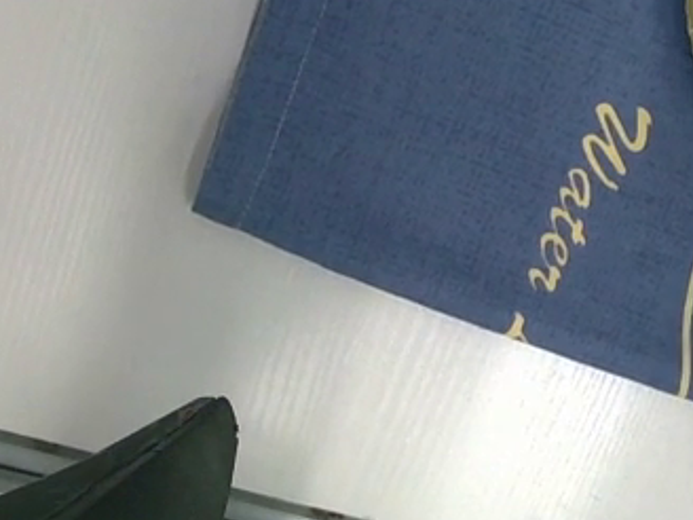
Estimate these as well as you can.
A string stretched from the spot at <229, 24> to the spot at <279, 108> would measure 3.6 cm.
The picture puts the spot at <467, 187> at a depth of 33.7 cm.
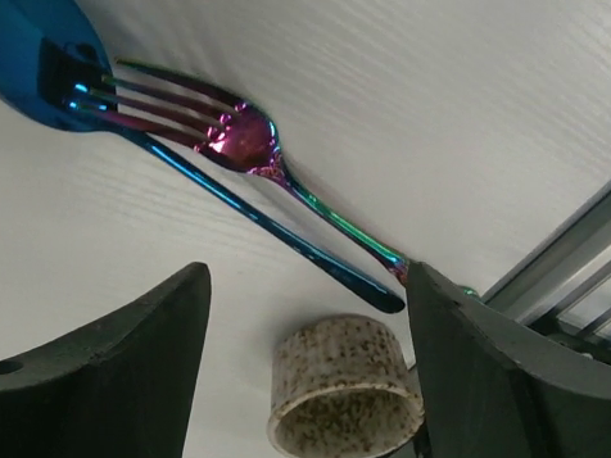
A string stretched from the spot at <254, 382> to the spot at <221, 64> would measure 17.6 cm.
The picture puts the spot at <417, 418> at a depth of 24.6 cm.
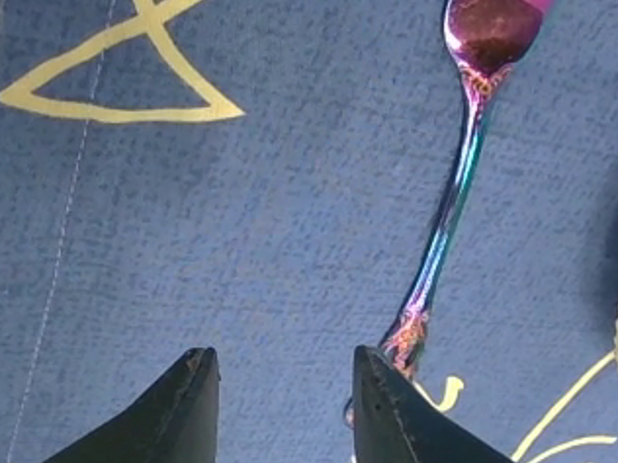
A string stretched from the spot at <437, 22> to the spot at <505, 313> would measure 10.4 cm.
The picture puts the spot at <190, 213> at a depth of 18.1 cm.
